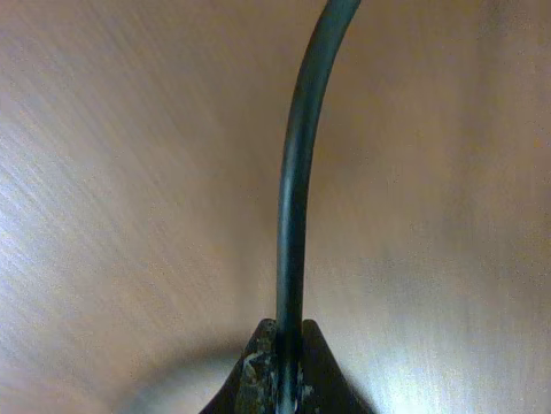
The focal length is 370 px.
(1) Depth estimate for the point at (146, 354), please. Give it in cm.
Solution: 13.5
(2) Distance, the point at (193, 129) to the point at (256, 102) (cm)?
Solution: 2.2
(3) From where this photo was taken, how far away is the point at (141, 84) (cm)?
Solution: 11.7
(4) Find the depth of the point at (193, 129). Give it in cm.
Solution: 11.9
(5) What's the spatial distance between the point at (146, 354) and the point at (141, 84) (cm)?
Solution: 9.2
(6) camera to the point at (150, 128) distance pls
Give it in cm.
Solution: 12.0
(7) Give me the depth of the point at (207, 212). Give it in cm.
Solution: 12.4
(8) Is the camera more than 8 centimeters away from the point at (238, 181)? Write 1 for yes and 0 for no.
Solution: 1
